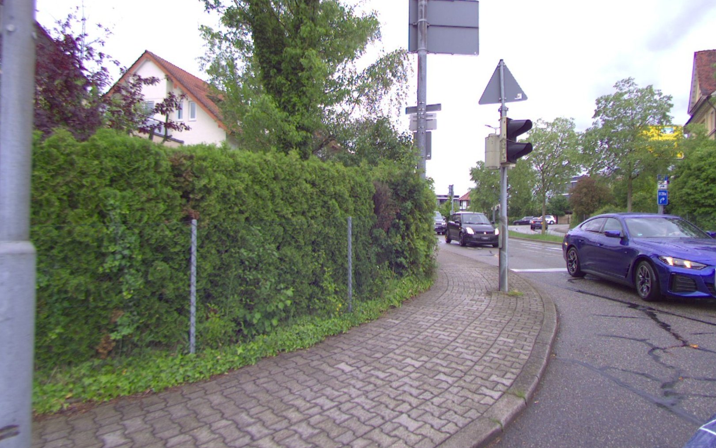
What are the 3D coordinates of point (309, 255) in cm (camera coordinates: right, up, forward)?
(-60, -38, 545)

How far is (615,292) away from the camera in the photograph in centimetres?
796

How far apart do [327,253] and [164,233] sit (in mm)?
2375

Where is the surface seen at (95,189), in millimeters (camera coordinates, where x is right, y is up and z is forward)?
(-2151, 276, 3602)

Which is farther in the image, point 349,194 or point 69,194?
point 349,194

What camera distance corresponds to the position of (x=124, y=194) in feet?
12.3

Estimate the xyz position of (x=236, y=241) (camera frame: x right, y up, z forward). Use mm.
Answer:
(-1256, -173, 4534)

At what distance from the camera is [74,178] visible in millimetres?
3554

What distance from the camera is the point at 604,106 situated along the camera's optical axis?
1863 centimetres

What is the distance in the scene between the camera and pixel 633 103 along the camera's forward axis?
686 inches

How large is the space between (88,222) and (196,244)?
3.08 ft

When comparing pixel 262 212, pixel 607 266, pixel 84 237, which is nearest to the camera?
pixel 84 237

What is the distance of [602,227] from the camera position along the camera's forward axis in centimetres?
931

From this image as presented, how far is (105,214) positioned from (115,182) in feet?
0.90

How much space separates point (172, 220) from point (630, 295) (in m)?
7.51

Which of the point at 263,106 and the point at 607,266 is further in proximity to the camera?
the point at 607,266

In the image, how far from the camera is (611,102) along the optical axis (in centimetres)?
1829

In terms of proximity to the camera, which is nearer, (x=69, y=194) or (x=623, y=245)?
(x=69, y=194)

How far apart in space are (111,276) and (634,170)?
19.0 m

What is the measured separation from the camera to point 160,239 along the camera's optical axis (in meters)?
3.92

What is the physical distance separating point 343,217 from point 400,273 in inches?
78.8

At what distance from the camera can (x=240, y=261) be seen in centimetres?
445

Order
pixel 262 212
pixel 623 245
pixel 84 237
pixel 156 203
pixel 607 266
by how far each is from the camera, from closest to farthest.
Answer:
1. pixel 84 237
2. pixel 156 203
3. pixel 262 212
4. pixel 623 245
5. pixel 607 266
